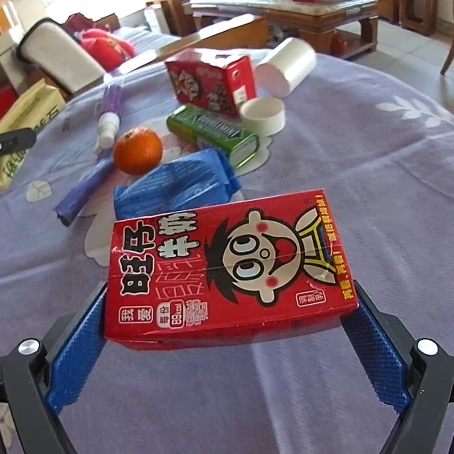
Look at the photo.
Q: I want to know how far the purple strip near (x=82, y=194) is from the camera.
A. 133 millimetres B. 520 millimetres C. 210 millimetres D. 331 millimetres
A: C
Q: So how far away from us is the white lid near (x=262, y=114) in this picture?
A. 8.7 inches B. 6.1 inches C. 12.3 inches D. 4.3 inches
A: A
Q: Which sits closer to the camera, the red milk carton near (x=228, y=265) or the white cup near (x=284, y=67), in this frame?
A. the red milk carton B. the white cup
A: A
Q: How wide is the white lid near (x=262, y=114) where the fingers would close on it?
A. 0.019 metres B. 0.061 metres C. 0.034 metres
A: C
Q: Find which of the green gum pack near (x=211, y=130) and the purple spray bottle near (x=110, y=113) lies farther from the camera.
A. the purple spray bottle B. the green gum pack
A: A
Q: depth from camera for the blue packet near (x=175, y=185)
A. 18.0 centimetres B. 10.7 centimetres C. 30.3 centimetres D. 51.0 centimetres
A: A
